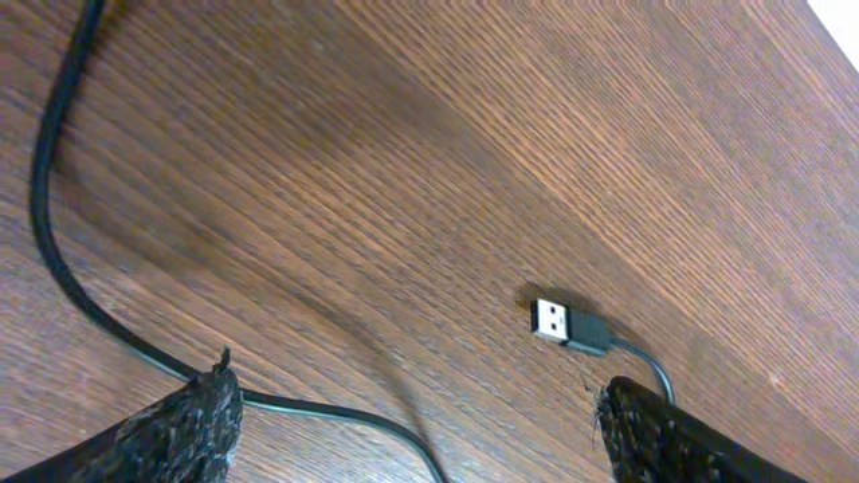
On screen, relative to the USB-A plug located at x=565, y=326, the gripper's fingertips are lower.
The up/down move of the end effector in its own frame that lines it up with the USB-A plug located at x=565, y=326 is 0.021 meters down.
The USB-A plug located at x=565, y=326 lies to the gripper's right.
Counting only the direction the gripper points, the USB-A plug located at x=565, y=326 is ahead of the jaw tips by 0.053 meters.
